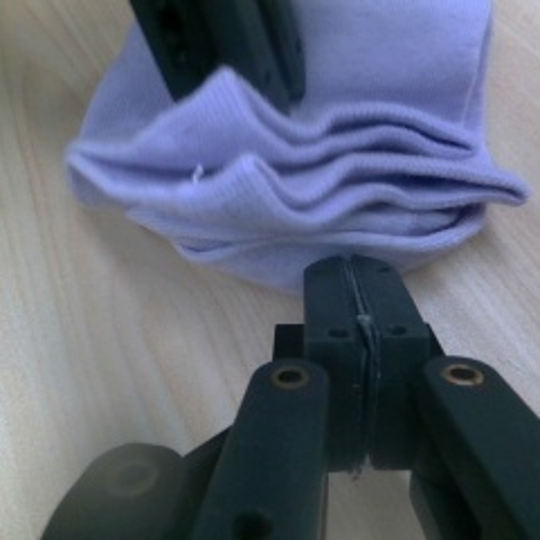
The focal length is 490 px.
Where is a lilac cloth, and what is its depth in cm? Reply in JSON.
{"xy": [361, 174], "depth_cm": 8.8}
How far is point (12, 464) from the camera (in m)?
0.106
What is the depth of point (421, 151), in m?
0.092
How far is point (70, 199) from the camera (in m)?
0.132
